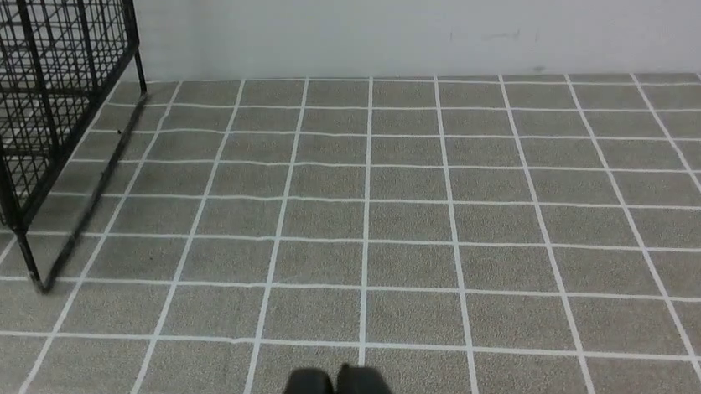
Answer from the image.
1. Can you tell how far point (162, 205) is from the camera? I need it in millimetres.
448 millimetres.
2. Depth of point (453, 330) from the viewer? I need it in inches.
14.1 inches.
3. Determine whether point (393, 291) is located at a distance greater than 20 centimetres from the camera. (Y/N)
Y.
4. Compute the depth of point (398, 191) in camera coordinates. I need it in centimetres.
46.2 centimetres.
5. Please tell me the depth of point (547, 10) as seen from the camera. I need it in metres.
0.567 metres.
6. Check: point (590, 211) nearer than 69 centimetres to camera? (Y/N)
Y.
